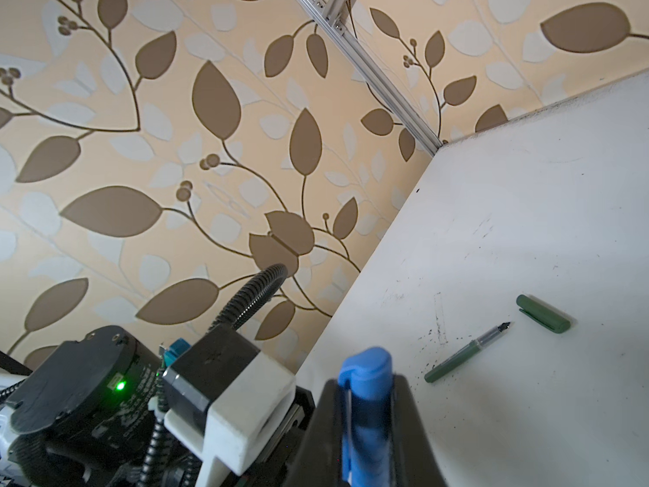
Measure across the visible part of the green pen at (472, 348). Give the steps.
True span ≈ 12.1 cm
Edge pixels: (426, 381), (509, 322)
Span in the image = √((509 - 426)² + (381 - 322)²) = 102 px
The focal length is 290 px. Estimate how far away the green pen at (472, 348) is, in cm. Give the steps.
Distance from the camera = focal length × true span / span in the image = 290 × 12.1 / 102 = 34.4 cm
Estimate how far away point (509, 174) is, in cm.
49.9
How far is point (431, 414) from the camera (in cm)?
33.7
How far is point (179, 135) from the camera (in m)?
0.613
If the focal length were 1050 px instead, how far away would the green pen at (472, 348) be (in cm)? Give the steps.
Distance from the camera = focal length × true span / span in the image = 1050 × 12.1 / 102 = 124.6 cm
